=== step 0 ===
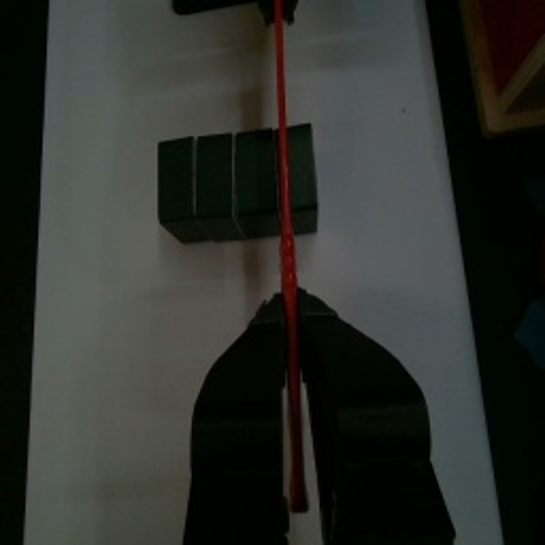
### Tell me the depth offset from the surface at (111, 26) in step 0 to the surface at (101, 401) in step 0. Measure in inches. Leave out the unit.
-1.3

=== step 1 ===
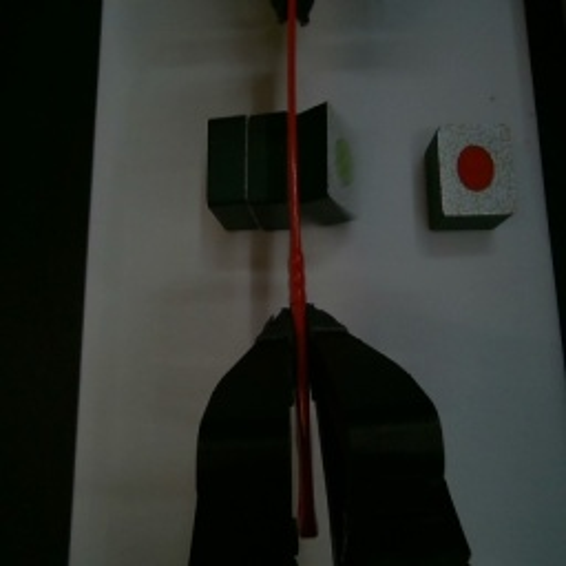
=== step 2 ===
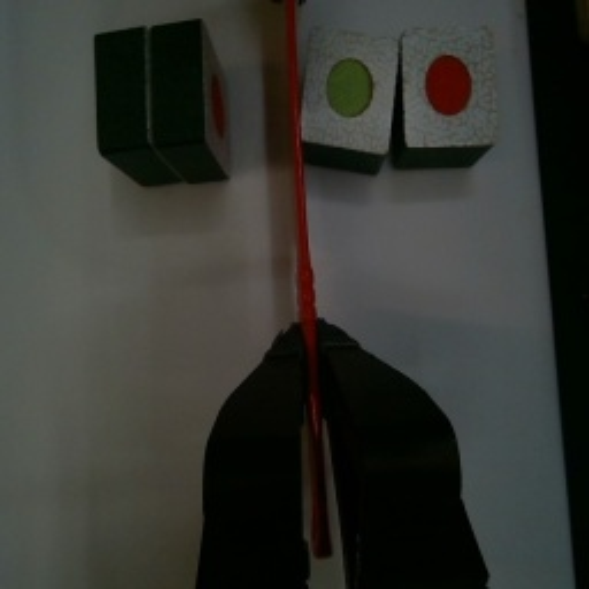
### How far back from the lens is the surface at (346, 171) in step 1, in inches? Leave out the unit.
6.6

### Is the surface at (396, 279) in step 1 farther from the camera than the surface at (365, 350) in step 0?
yes

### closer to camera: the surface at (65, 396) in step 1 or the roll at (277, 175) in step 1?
roll at (277, 175) in step 1

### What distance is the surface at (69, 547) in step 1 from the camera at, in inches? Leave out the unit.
6.7

